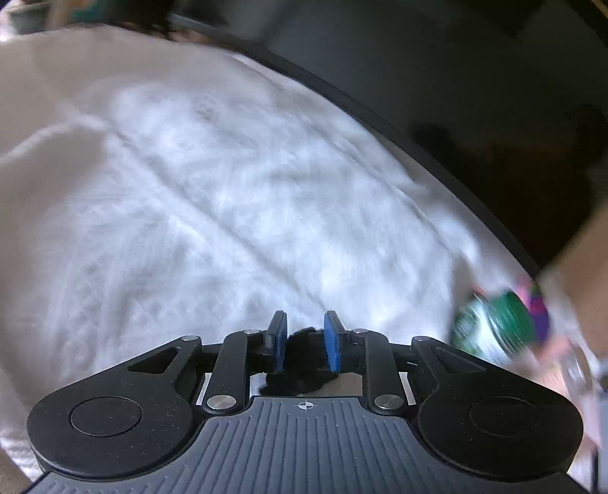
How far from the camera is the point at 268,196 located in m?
0.200

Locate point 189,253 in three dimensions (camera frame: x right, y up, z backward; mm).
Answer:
(-64, -1, -149)

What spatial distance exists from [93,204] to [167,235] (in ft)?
0.171

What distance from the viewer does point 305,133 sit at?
256 mm

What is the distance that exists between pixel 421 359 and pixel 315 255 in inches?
4.79

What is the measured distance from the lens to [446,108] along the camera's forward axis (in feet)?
0.921

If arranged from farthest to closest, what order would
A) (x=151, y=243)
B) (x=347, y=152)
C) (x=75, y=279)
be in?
(x=347, y=152) > (x=151, y=243) > (x=75, y=279)

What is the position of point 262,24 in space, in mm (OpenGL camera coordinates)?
(-61, 323, -303)

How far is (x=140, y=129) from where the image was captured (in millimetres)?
181

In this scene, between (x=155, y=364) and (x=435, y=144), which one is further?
(x=435, y=144)

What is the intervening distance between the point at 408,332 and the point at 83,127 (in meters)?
0.292

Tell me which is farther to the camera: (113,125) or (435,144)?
(435,144)

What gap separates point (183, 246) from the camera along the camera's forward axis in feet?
0.489

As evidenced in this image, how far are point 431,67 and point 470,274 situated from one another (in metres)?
0.267

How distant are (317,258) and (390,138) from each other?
0.222 metres

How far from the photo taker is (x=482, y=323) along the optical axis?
8.56 inches

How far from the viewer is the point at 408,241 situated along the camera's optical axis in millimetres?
241

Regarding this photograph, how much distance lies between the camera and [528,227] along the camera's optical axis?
290 mm

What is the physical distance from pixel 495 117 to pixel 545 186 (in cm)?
11.0

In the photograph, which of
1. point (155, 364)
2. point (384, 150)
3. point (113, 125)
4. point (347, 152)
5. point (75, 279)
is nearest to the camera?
point (155, 364)

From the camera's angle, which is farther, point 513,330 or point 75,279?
point 513,330

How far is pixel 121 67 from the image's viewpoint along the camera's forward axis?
0.663 ft

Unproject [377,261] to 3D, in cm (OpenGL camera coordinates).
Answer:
(5.6, -0.7, -21.5)
